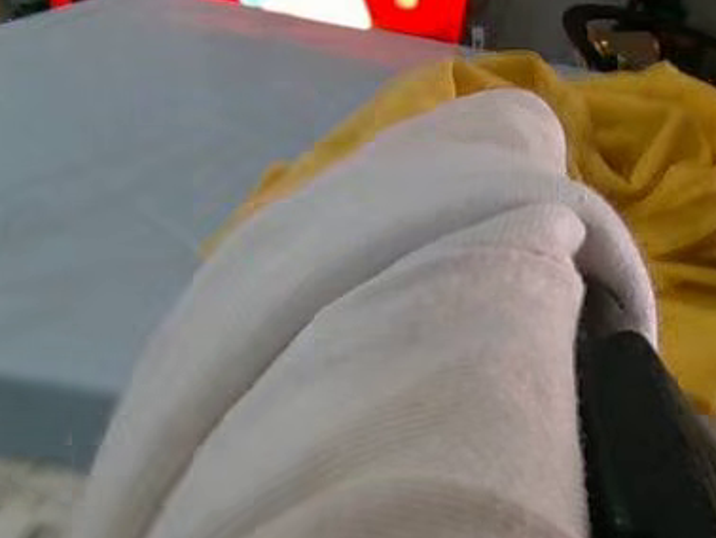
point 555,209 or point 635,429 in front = point 635,429
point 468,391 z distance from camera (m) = 0.06
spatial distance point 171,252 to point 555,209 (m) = 0.27
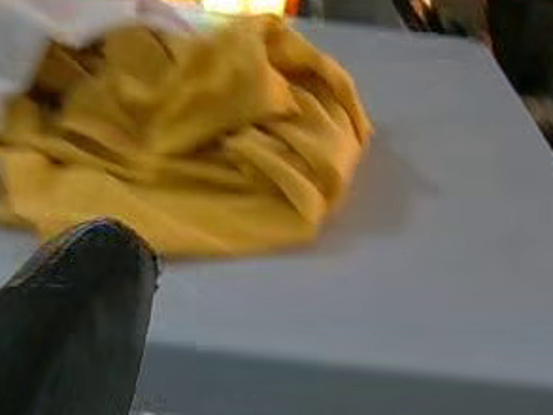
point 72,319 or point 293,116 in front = point 72,319
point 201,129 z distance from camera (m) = 0.43
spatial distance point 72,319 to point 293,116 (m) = 0.37
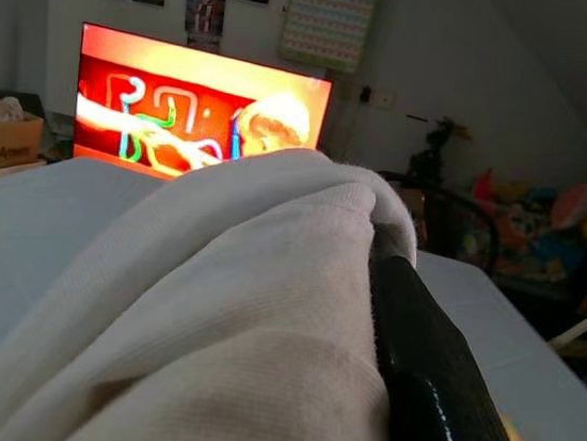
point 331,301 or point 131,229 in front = point 331,301
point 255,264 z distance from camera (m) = 0.07
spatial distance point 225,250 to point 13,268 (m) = 0.40
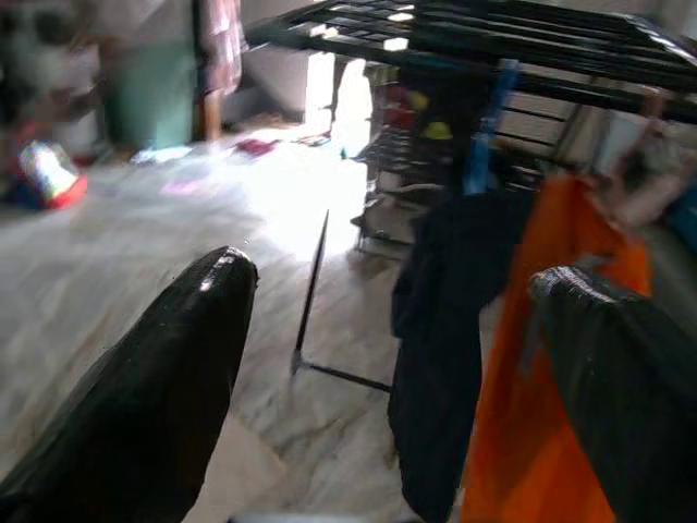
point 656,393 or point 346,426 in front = point 656,393
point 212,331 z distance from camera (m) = 0.08
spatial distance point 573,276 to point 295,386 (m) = 1.07
